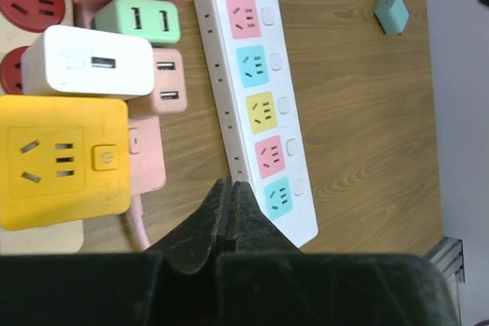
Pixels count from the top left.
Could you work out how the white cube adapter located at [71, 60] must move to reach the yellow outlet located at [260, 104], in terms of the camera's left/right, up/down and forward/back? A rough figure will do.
Right by 96 mm, down by 3 mm and forward by 158 mm.

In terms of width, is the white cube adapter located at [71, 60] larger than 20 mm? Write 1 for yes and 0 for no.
1

